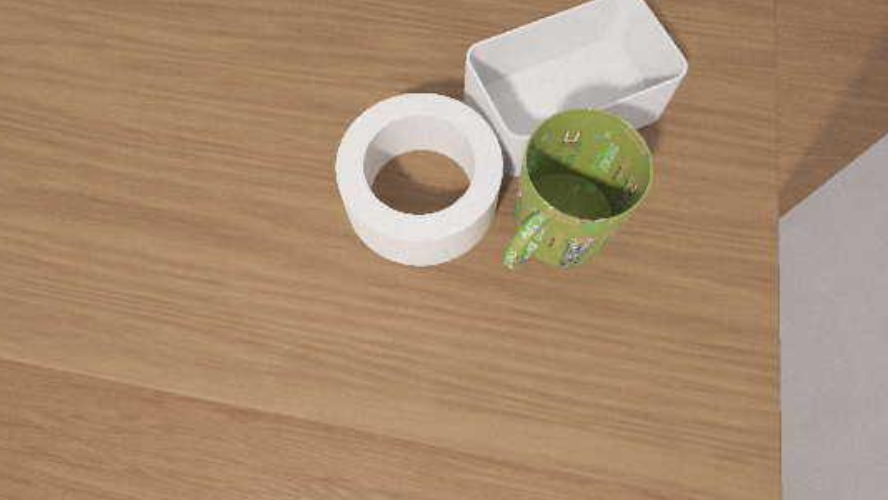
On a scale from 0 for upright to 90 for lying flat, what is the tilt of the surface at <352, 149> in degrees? Roughly 90 deg
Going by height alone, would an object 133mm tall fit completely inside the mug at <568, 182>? No
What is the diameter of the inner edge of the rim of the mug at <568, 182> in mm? Roughly 75mm
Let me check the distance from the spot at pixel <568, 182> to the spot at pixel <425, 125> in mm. Roughly 113mm
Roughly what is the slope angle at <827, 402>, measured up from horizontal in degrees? Roughly 90 deg
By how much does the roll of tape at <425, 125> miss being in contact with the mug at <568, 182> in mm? Roughly 12mm
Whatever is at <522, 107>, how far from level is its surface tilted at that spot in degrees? Roughly 0 deg
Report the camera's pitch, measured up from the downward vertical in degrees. Roughly 20 deg
